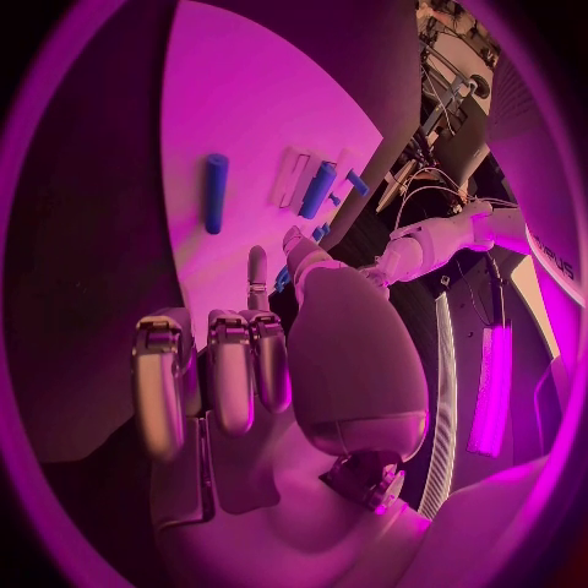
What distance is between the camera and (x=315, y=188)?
171mm

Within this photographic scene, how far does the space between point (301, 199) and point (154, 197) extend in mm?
152

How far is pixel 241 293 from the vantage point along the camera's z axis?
0.261 meters

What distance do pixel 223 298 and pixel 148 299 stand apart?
11.2cm

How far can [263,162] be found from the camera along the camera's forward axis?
0.405ft

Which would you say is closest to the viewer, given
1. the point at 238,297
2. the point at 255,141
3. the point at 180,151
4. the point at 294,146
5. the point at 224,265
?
the point at 180,151

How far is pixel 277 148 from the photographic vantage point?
0.401ft

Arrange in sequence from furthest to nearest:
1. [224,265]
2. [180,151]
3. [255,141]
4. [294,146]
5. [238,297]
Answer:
[238,297] > [224,265] > [294,146] > [255,141] > [180,151]

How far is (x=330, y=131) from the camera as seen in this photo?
149mm

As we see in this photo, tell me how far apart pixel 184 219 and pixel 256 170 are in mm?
67

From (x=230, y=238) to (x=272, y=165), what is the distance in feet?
0.232

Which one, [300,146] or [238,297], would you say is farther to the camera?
[238,297]

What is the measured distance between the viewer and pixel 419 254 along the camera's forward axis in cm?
30.6

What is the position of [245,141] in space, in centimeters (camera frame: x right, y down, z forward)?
(-3.1, -8.6, 9.7)

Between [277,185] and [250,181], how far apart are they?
1.48 inches

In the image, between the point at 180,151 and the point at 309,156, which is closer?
the point at 180,151

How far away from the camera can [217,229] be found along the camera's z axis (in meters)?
0.118

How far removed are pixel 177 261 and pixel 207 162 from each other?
0.242 feet

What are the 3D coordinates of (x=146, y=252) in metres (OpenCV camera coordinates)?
(-0.106, -0.024, 0.094)

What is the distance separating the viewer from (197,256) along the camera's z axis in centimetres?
13.8

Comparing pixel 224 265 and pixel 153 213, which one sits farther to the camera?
pixel 224 265

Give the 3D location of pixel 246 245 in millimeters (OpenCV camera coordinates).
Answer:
(-52, -46, 194)

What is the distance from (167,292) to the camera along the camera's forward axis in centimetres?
13.5
